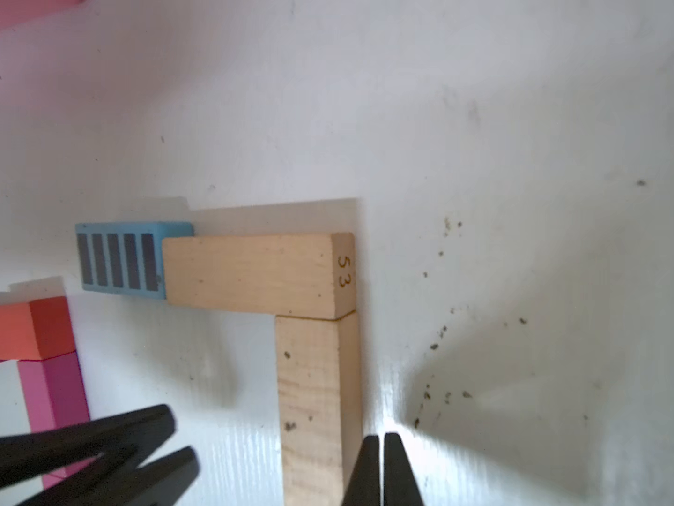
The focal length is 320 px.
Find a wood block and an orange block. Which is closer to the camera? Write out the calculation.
Wood block: at (281, 274), depth ≈ 10.1 cm
Orange block: at (28, 331), depth ≈ 16.3 cm
Compare the depths: 10.1 < 16.3
Answer: wood block
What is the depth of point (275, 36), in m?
0.109
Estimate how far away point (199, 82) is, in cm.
12.2
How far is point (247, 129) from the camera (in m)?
0.117
